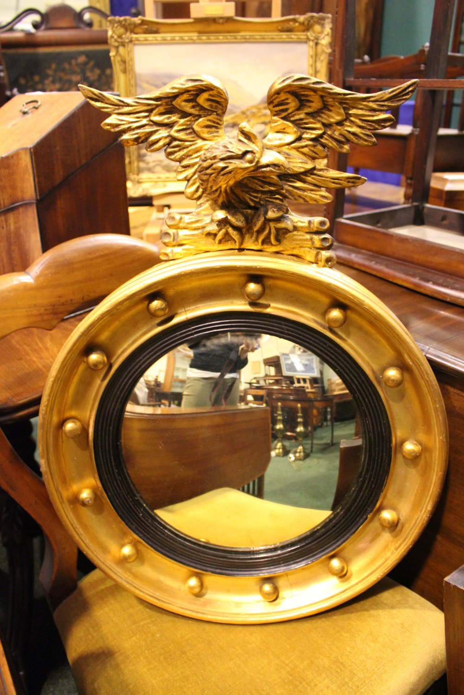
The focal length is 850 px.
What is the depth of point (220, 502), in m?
1.148
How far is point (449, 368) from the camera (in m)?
1.077
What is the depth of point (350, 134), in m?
0.990
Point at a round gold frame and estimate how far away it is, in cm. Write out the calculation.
Position in the image: (259, 296)
Opposite edges: (41, 410), (445, 451)
Apparent size = √((445 - 41)² + (451 - 410)²) = 406 px
Physical size ≈ 50.9 cm
Depth = focal length · physical size / apparent size = 850 · 50.9 / 406 = 106.6 cm
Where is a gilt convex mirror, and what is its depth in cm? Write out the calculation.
Position in the image: (245, 300)
Opposite edges: (236, 621), (274, 83)
Apparent size = √((274 - 236)² + (621 - 83)²) = 539 px
Physical size ≈ 68.2 cm
Depth = focal length · physical size / apparent size = 850 · 68.2 / 539 = 107.6 cm
